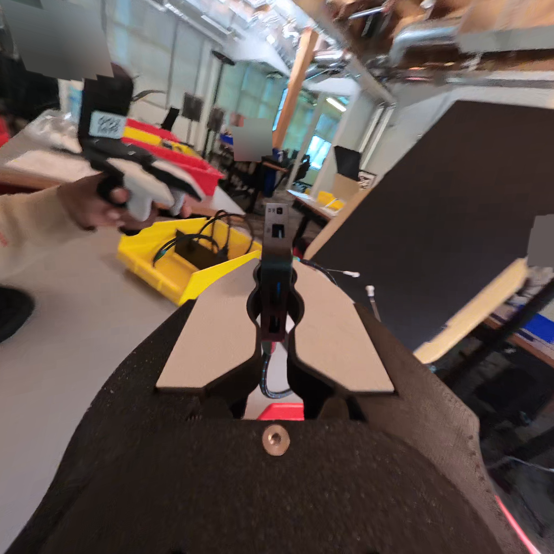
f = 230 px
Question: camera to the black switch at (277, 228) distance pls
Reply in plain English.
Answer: 11.3 centimeters.

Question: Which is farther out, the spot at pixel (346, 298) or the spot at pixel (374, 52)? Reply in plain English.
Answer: Probably the spot at pixel (374, 52).

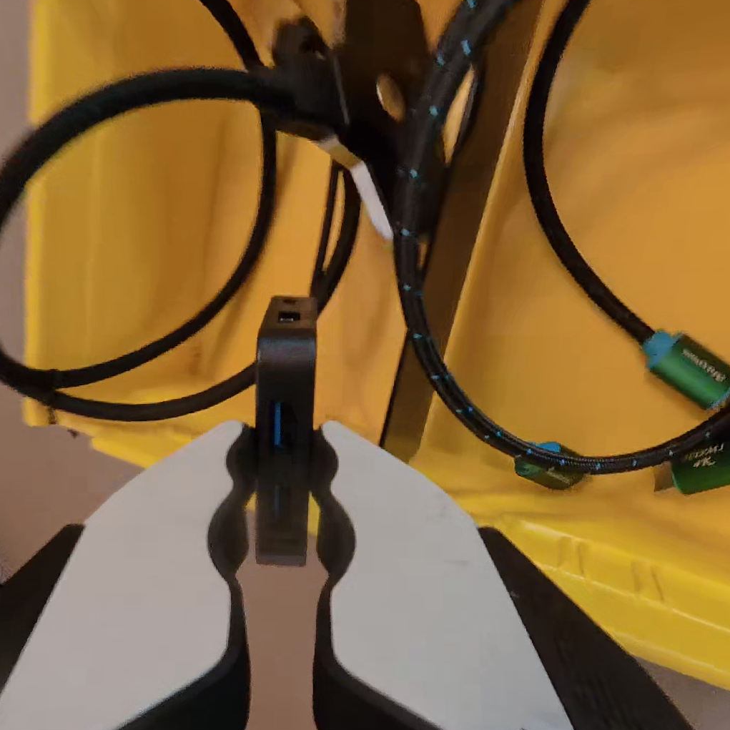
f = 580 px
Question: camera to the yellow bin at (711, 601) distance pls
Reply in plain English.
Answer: 19.2 centimeters.

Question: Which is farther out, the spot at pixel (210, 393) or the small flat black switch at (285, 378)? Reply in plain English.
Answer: Probably the spot at pixel (210, 393).

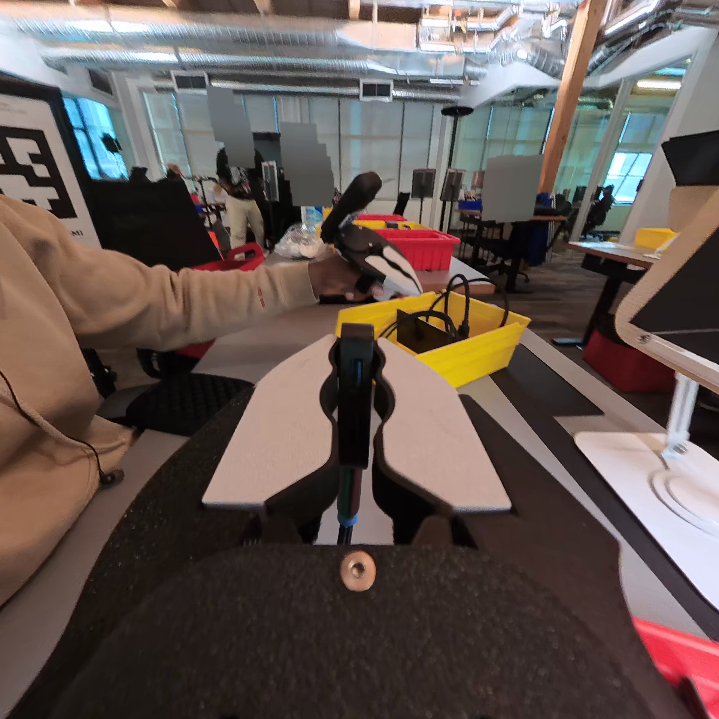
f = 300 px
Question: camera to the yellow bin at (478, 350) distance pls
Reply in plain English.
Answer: 49.7 centimeters.

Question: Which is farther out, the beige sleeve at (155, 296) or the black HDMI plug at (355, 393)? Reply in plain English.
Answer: Probably the beige sleeve.

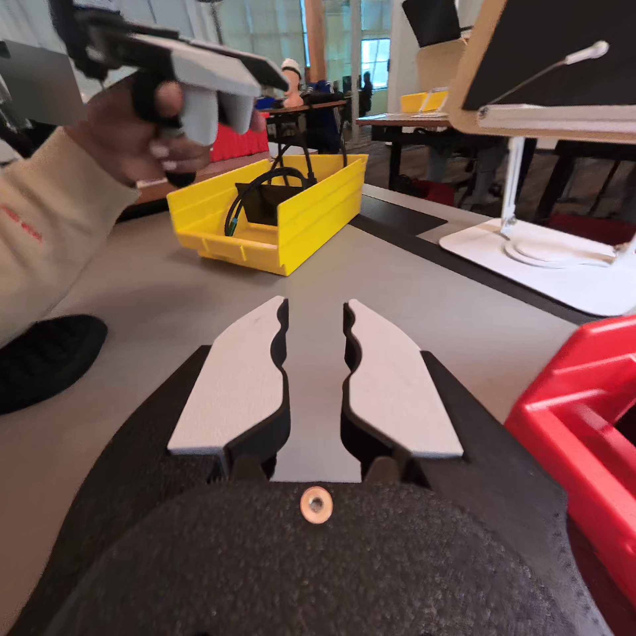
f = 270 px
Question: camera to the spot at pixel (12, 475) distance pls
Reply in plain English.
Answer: 20.0 centimeters.

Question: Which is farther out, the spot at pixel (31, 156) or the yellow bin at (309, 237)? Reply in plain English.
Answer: Probably the yellow bin at (309, 237).

